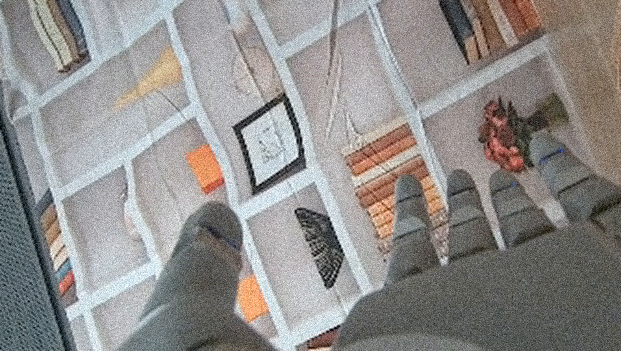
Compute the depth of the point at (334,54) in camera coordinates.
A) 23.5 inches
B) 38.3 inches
A
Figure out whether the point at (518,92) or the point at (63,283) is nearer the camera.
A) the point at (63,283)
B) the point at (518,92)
B
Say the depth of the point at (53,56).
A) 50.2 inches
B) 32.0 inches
B
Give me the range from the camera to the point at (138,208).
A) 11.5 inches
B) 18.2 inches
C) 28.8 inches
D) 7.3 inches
C
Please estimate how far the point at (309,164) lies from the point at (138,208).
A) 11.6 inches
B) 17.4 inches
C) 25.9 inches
A
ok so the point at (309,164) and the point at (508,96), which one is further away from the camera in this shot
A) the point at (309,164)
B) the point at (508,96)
A
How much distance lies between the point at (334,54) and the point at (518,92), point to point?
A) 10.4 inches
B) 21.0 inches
A
